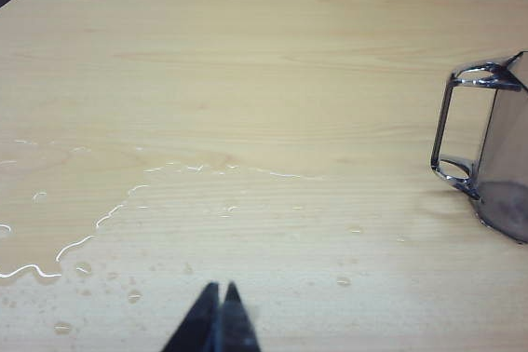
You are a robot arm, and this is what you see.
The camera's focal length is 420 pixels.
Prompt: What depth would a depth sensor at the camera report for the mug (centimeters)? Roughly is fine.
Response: The mug lies at roughly 25 cm from the camera.

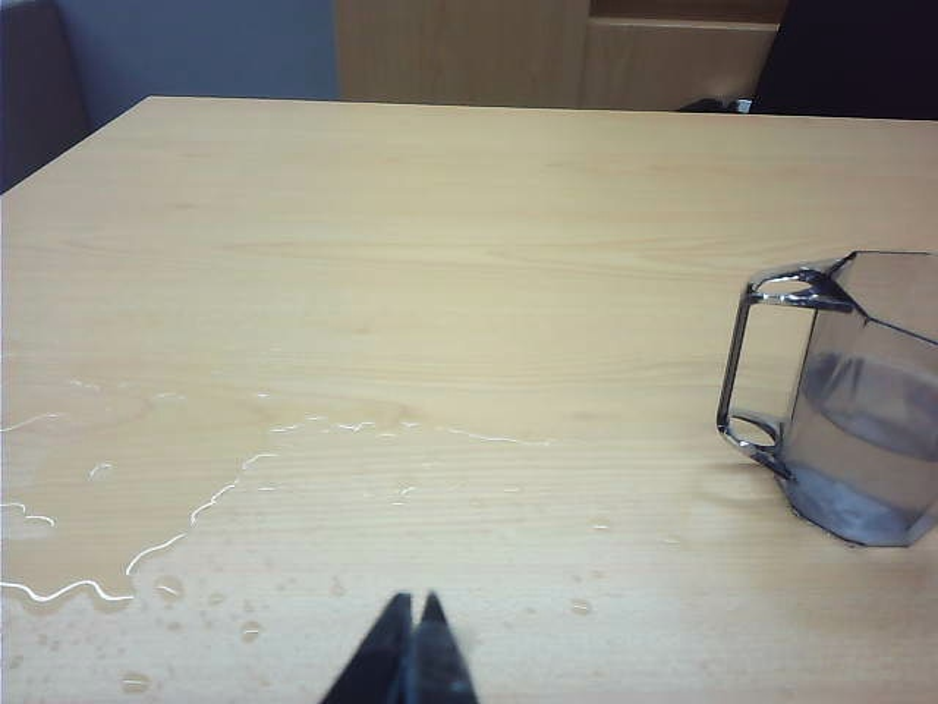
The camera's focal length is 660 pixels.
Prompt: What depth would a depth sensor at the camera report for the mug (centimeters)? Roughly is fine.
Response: The mug lies at roughly 25 cm from the camera.

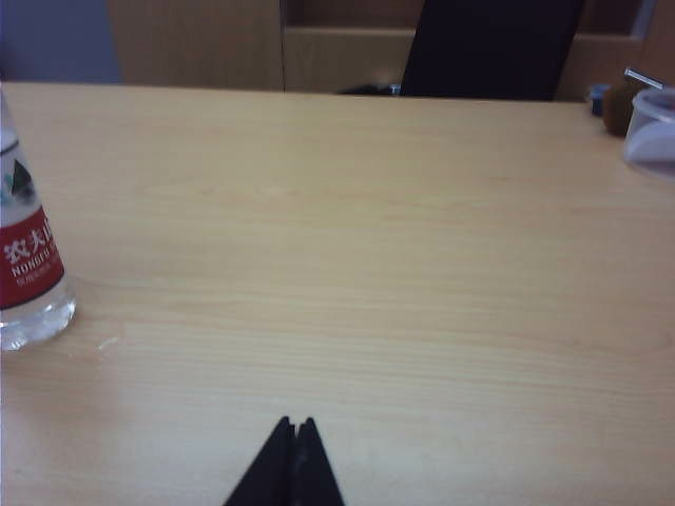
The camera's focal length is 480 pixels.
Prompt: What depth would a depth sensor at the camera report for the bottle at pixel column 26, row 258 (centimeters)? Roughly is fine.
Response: The bottle at pixel column 26, row 258 lies at roughly 28 cm from the camera.

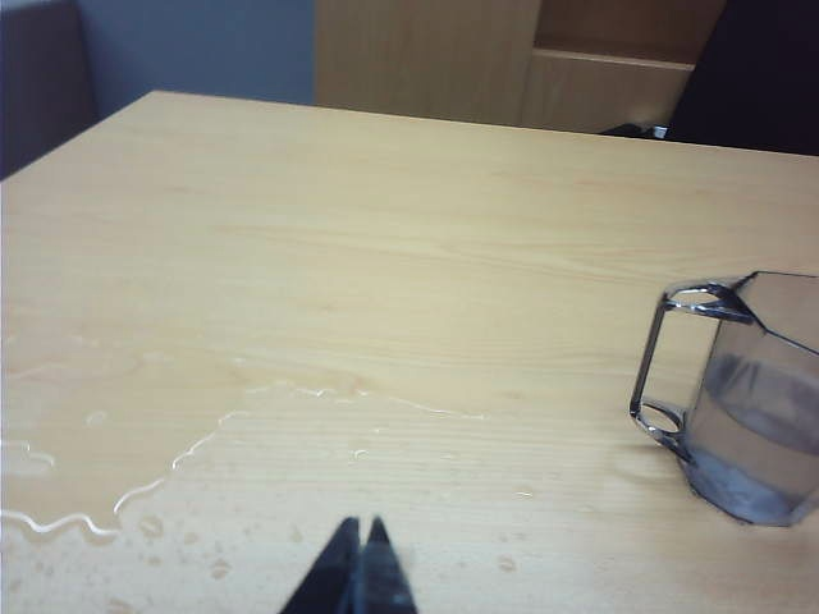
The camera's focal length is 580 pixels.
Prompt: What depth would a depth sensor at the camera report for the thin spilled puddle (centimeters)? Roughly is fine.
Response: The thin spilled puddle lies at roughly 28 cm from the camera.

